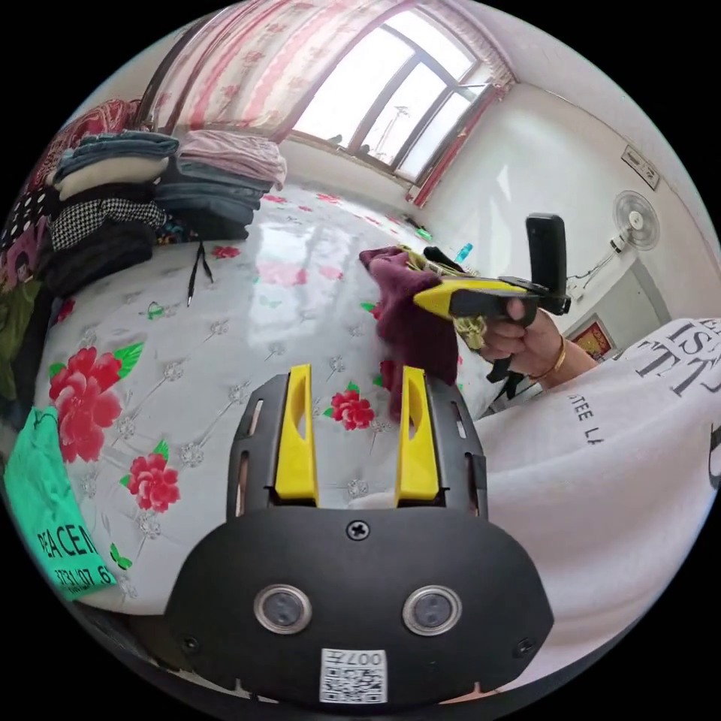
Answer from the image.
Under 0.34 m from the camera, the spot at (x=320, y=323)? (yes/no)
No
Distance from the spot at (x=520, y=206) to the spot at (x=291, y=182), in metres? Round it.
2.1 m
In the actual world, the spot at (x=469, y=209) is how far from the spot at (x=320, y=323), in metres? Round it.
2.3 m
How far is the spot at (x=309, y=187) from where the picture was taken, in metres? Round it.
1.3 m
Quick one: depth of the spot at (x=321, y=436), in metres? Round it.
0.3 m
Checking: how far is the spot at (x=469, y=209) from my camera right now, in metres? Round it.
1.7 m
